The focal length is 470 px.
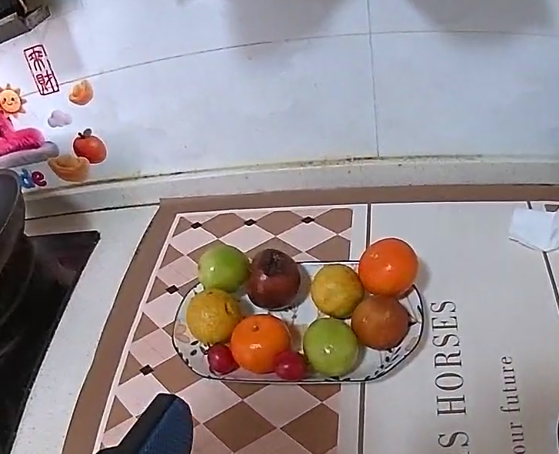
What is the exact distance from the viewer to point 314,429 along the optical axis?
1.420ft

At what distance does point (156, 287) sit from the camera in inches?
24.46

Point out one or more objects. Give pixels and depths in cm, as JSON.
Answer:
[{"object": "oval patterned ceramic fruit plate", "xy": [412, 341], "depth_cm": 45.4}, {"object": "counter", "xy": [84, 288], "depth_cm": 65.2}]

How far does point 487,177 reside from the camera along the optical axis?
24.99 inches

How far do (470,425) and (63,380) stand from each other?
1.582 feet

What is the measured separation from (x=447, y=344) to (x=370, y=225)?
21.0 cm

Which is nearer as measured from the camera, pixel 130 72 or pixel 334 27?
pixel 334 27

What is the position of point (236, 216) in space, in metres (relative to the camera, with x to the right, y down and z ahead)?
(-0.063, -0.016, 0.695)

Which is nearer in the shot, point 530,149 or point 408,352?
point 408,352

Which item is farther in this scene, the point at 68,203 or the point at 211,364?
the point at 68,203

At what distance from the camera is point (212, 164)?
2.340 feet

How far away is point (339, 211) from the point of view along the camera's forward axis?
25.92 inches

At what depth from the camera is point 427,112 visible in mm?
595

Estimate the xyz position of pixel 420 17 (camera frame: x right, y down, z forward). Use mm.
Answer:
(155, -252, 505)

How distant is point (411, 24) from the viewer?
514 mm

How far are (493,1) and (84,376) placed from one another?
0.665 m

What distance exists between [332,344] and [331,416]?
75 millimetres

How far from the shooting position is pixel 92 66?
61.5 centimetres
